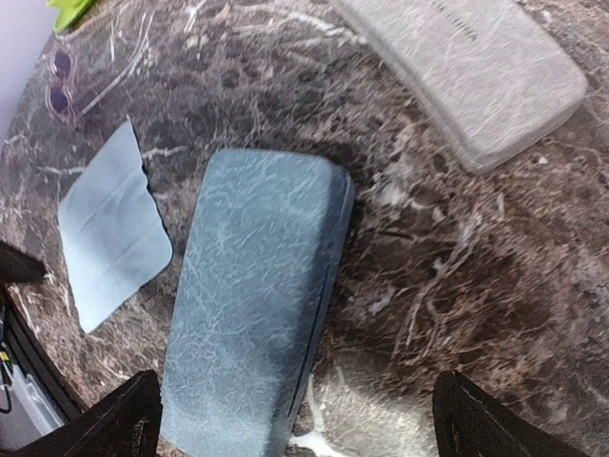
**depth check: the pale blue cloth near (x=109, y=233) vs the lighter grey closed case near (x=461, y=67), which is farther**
the pale blue cloth

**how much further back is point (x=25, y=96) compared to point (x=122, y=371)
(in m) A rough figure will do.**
~0.21 meters

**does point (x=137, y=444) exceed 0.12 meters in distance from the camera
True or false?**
false

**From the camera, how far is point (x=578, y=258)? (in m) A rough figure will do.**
~0.11 meters

